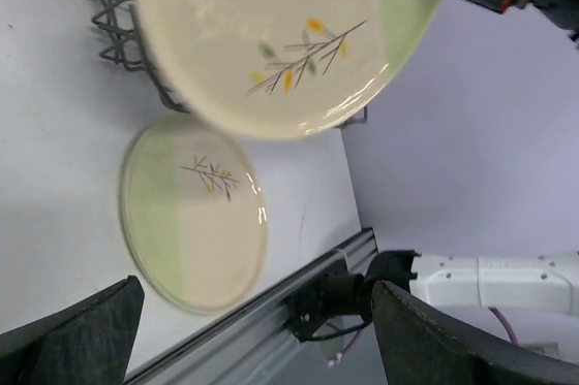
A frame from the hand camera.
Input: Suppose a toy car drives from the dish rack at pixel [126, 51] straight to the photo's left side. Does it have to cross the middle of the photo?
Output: No
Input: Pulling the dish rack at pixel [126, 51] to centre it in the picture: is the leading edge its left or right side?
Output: Right
